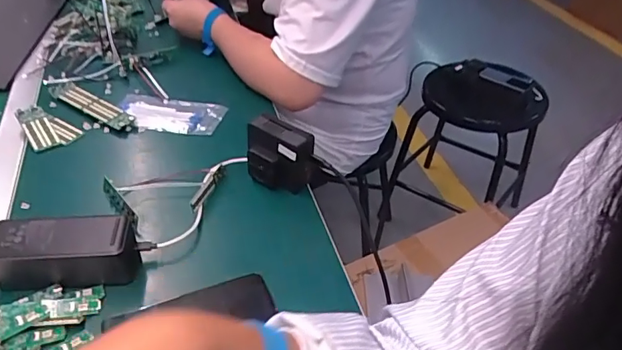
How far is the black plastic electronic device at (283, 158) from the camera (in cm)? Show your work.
Opposite edges: (271, 114), (271, 189)
Physical size: about 8.7 cm
Size in pixels = 189 - 114 = 75 px
Focal length: about 480 px
Depth = focal length * physical size / size in pixels = 480 * 8.7 / 75 = 55.7 cm
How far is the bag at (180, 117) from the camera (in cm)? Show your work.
Opposite edges: (119, 104), (223, 117)
Physical size: about 14.9 cm
Size in pixels = sqrt((223 - 119)^2 + (117 - 104)^2) = 105 px
Depth = focal length * physical size / size in pixels = 480 * 14.9 / 105 = 68.1 cm
